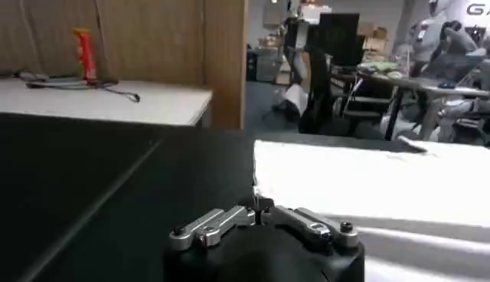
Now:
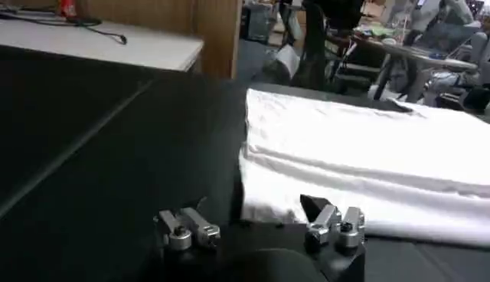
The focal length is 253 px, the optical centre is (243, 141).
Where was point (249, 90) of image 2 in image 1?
[257, 142]
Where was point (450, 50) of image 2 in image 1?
[458, 79]
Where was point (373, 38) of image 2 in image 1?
[378, 73]
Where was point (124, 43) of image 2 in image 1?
[138, 101]
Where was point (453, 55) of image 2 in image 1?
[463, 82]
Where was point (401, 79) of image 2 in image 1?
[413, 107]
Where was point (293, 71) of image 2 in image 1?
[302, 108]
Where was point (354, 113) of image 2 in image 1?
[364, 158]
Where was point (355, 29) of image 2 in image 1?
[359, 66]
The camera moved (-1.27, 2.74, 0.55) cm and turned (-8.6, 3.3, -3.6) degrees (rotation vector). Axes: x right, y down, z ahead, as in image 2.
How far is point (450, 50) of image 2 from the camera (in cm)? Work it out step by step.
In image 1: (458, 79)
Lens distortion: small
With the camera's turn undone = (458, 79) rotated by (8.6, -3.3, 3.6) degrees = (447, 54)
Disparity in y = 54 − 50 = 4 px, too small to triangulate
Depth by eye ≈ 162.9 cm
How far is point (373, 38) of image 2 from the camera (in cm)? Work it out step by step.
In image 1: (378, 73)
Lens distortion: small
With the camera's turn undone = (378, 73) rotated by (8.6, -3.3, 3.6) degrees = (371, 42)
Disparity in y = 42 − 38 = 4 px, too small to triangulate
Depth by eye ≈ 204.9 cm
